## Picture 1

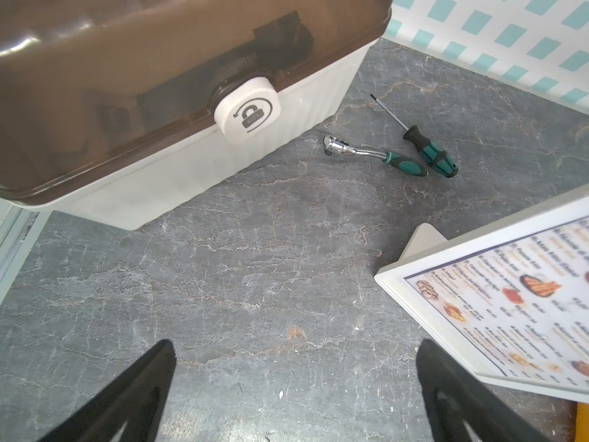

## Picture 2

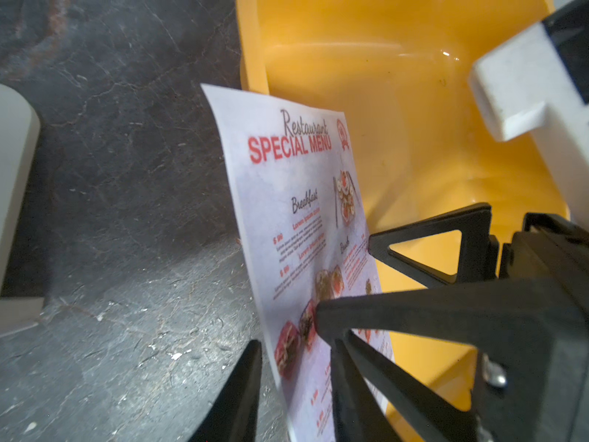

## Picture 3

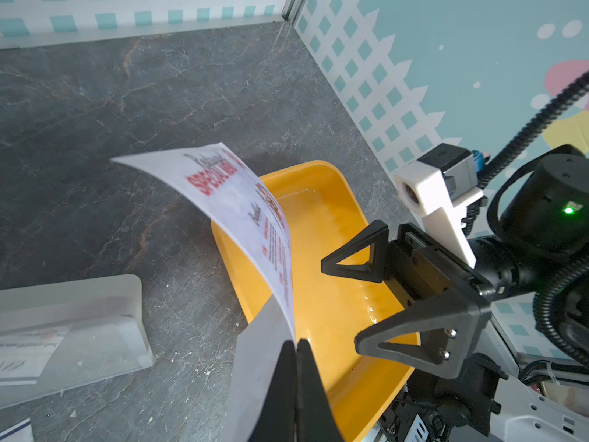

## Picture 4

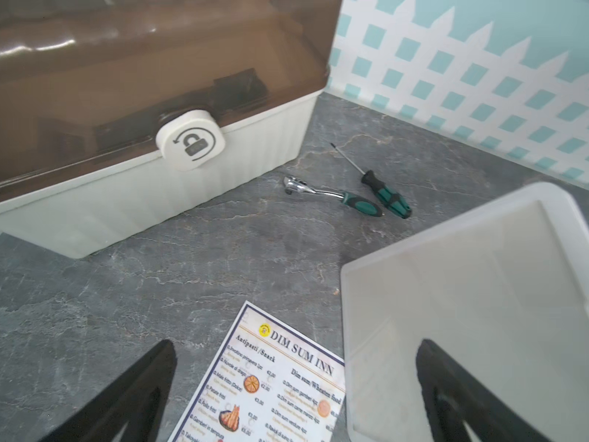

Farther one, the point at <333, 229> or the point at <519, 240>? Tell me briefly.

The point at <333, 229>, it's more distant.

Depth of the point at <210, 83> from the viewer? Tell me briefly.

Depth: 183 millimetres.

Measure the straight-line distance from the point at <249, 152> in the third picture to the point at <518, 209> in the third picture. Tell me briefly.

I'd say 382 millimetres.

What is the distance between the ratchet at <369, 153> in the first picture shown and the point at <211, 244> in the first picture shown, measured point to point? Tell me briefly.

Roughly 232 millimetres in a straight line.

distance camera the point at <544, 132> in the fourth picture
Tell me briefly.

The camera is 466 millimetres from the point at <544, 132> in the fourth picture.

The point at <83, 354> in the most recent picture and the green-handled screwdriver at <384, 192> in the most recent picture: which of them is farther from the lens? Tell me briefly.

The green-handled screwdriver at <384, 192> in the most recent picture, it's more distant.

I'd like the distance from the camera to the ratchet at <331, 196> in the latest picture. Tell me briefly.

That's 352 millimetres.

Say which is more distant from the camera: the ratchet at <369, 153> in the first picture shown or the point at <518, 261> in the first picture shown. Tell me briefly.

The ratchet at <369, 153> in the first picture shown is deeper.

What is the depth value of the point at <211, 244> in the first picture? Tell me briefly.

Roughly 294 millimetres from the viewpoint.

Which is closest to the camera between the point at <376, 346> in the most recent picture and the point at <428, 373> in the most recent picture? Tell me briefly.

the point at <428, 373> in the most recent picture

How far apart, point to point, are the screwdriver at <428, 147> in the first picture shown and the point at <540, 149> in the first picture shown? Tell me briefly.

About 220 millimetres.

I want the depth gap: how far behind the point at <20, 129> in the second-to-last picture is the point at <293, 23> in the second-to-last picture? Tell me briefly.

By about 319 millimetres.

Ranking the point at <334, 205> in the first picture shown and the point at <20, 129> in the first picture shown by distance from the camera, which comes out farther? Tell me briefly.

The point at <334, 205> in the first picture shown, it's more distant.

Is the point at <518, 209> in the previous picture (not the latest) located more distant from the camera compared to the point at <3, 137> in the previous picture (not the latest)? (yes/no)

no

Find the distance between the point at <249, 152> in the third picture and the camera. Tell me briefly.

Roughly 452 millimetres.

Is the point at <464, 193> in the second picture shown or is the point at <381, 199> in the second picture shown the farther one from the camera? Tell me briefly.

The point at <464, 193> in the second picture shown is further away.

